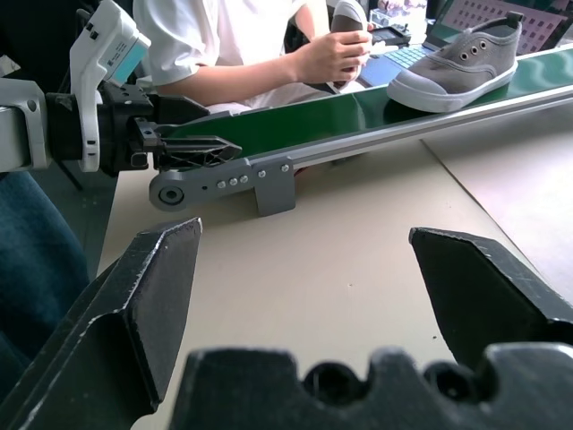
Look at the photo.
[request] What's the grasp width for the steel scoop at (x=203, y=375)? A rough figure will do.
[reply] I can't spot any steel scoop.
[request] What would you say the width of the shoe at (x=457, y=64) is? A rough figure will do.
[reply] Somewhere near 0.06 meters.
